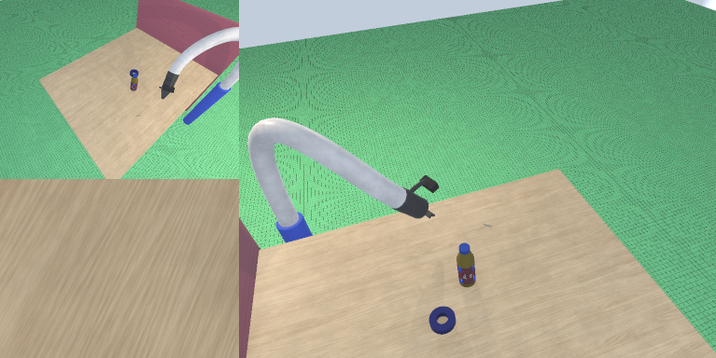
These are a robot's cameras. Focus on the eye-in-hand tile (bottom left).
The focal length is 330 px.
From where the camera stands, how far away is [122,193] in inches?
8.28

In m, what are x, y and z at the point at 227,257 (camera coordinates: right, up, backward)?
(0.066, 0.007, -0.204)

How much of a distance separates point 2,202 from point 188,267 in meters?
0.122

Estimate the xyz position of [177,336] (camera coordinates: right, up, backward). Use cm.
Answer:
(3.3, -3.8, -19.2)

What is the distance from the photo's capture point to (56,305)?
192 mm

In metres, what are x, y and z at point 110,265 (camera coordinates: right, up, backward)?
(-0.005, 0.002, -0.199)

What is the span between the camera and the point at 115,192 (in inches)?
8.27

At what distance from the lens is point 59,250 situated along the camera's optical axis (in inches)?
7.87

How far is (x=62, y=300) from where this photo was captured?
193 millimetres

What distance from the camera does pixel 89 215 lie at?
20.6 centimetres

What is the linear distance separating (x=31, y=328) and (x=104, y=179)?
0.335 feet

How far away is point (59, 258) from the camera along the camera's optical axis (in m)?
0.199

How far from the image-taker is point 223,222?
0.209 metres

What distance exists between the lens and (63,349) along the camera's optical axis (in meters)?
0.187

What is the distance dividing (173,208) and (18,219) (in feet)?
0.320
